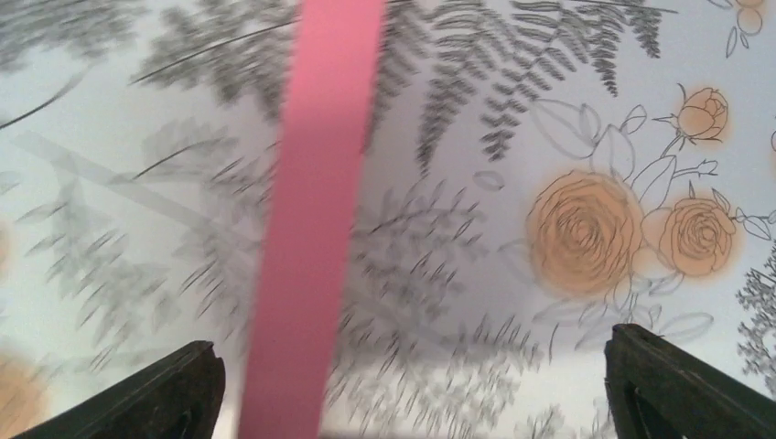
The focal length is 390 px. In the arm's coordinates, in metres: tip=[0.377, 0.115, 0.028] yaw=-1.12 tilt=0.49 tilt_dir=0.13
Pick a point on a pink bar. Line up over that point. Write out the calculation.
Pink bar: pixel (327, 110)
Going straight down, the gripper lands at: (387, 340)
Gap right in the picture ≈ -0.017 m
Gap up in the picture ≈ 0.064 m
Picture right, in the arm's axes = (cos(yaw), sin(yaw)) = (cos(-1.12), sin(-1.12)) = (0.436, -0.900)
Picture up, in the arm's axes = (-sin(yaw), cos(yaw)) = (0.900, 0.436)
Move = gap right × picture right + gap up × picture up = -0.017 × (0.436, -0.900) + 0.064 × (0.900, 0.436) = (0.050, 0.043) m
New position = tip + move = (0.377, 0.115) + (0.050, 0.043) = (0.427, 0.158) m
Length of the move = √(0.050² + 0.043²) = 0.066 m
Lined up to begin with (within 0.02 m)? 0.066 ≥ 0.02, so no
